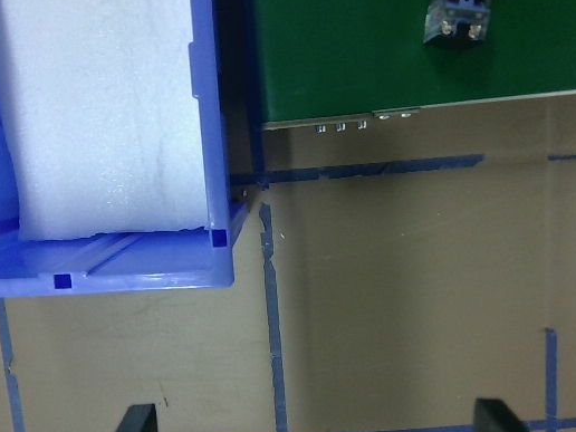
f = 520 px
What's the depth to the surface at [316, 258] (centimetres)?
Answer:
44.3
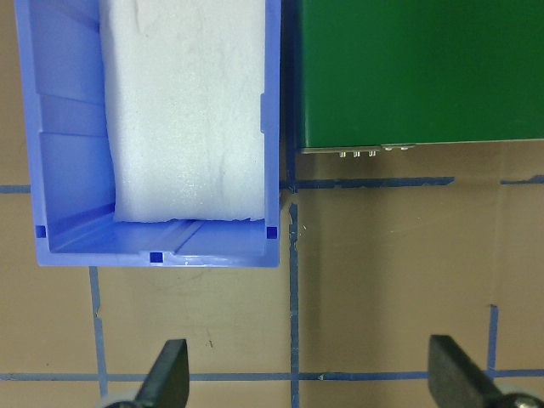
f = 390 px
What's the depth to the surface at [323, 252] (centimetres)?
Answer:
46.4
